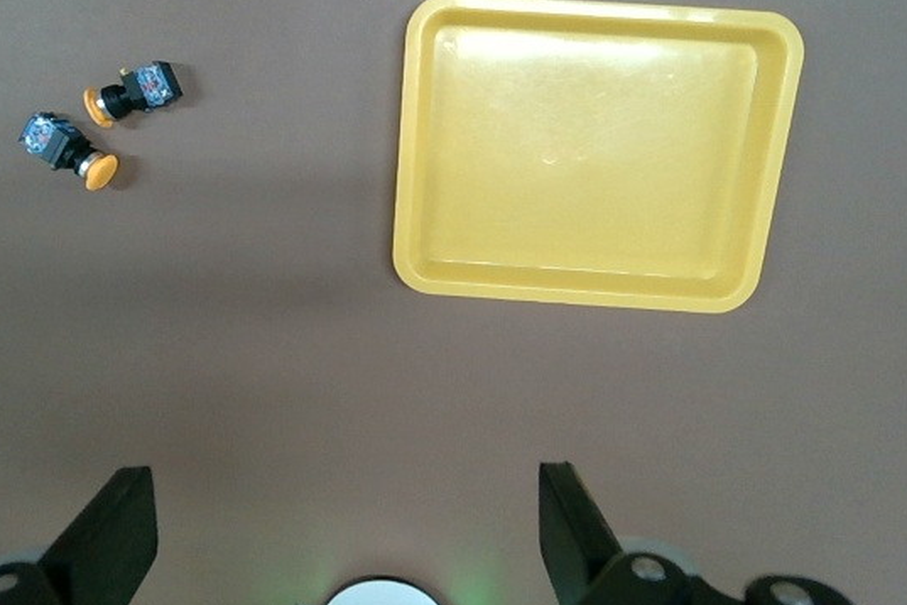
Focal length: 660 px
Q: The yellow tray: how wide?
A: About 33.6 cm, judging by the image.
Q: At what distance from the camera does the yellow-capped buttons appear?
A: Depth: 58.7 cm.
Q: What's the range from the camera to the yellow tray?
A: Somewhere near 59.4 cm.
